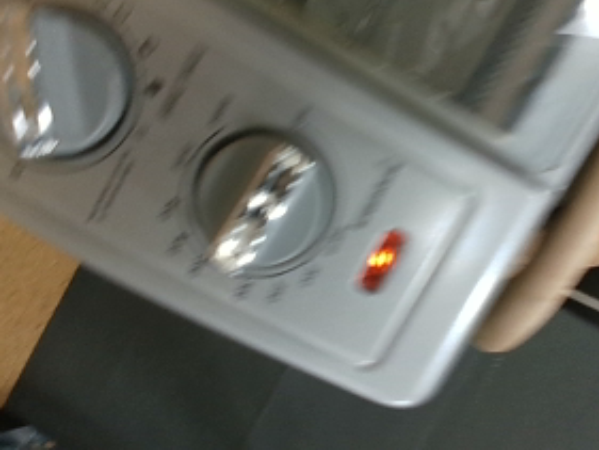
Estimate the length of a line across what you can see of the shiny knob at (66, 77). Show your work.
Real size ≈ 3.8 cm
Edges: (66, 9), (66, 156)
Size in pixels = 156 − 9 = 147 px
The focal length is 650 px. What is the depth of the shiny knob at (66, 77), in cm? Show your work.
Depth = focal length × real size / size in pixels = 650 × 3.8 / 147 = 16.8 cm
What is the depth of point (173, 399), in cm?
54.9
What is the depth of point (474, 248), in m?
0.19
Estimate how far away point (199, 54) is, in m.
0.17
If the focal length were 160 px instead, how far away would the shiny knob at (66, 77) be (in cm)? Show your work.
Depth = focal length × real size / size in pixels = 160 × 3.8 / 147 = 4.1 cm
